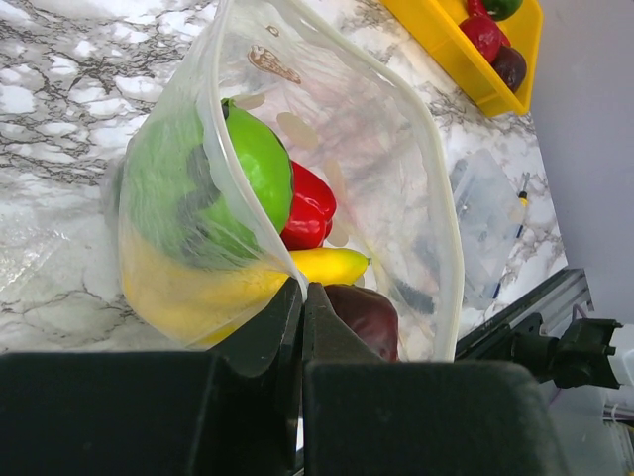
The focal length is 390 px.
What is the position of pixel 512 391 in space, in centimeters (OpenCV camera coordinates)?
(1.6, 1.3, 3.3)

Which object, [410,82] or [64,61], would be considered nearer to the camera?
[64,61]

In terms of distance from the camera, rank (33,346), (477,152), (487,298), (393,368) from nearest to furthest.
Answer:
(393,368)
(33,346)
(487,298)
(477,152)

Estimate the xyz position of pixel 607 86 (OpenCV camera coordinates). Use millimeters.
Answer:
(511, -276, 680)

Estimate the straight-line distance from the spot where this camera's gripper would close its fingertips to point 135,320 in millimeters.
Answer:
221

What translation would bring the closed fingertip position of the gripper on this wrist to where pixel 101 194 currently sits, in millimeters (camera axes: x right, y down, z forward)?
(-168, -57, 159)

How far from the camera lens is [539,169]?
75.1 centimetres

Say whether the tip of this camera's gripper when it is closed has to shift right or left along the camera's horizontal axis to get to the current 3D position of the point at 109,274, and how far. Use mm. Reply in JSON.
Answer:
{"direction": "left", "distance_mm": 160}

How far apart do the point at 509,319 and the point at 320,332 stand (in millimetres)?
627

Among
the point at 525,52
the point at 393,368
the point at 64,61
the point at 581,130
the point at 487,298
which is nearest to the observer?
the point at 393,368

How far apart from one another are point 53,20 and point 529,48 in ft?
2.288

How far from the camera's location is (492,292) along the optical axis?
1.748ft

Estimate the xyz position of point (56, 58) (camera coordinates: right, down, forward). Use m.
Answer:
(-0.206, -0.145, 0.300)

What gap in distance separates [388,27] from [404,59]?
0.156ft

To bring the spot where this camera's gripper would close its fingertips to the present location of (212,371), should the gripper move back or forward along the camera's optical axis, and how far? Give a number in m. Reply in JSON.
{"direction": "back", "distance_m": 0.112}

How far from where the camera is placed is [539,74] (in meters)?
0.754

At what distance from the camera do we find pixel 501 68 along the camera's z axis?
0.596 metres

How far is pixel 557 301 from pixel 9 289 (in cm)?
81.2

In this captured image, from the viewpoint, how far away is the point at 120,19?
1.087 feet

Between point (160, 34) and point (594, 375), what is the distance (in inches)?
25.09

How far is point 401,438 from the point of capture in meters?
0.030

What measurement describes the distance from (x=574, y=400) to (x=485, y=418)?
0.860 meters

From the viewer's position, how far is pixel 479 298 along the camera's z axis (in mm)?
529

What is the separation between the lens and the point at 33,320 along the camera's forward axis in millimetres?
273

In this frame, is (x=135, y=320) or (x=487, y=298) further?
(x=487, y=298)

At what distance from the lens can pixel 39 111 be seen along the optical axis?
0.290 meters

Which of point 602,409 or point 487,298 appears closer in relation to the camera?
point 487,298
